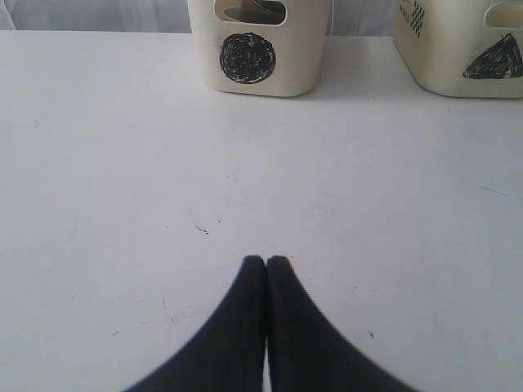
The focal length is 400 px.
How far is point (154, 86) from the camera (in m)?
0.527
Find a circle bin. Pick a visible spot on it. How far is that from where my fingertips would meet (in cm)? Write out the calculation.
Where the fingertips would meet: pixel (265, 285), depth ≈ 12.0 cm
Circle bin: pixel (264, 57), depth ≈ 46.1 cm
Forward = object depth − fingertip depth = 46.1 − 12.0 = 34.1 cm
Right of the fingertips ≈ 0.3 cm
Down from the fingertips ≈ -17.0 cm
Total distance = √(forward² + right² + down²) = √(34.1² + 0.3² + (-17.0)²) = 38.1 cm
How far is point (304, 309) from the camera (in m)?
0.086
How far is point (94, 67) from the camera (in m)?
0.570
